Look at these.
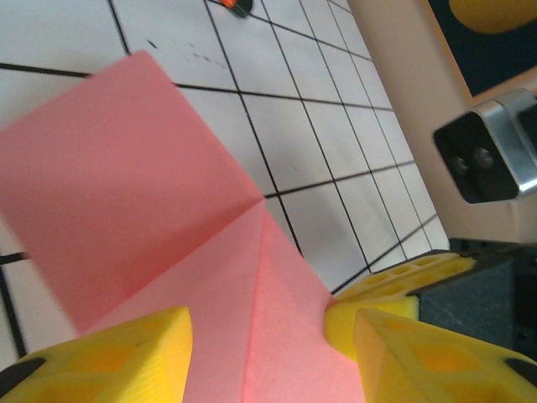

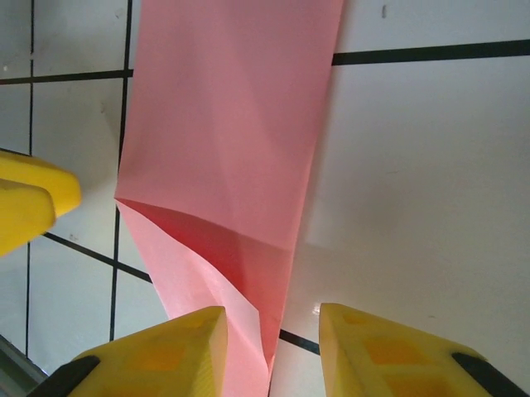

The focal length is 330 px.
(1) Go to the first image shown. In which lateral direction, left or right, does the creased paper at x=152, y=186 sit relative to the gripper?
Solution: left
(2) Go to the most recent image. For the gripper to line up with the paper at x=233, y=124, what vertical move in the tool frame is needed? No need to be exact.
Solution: up: 4 cm
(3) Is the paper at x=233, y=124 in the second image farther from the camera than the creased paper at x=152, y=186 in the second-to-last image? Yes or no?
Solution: no
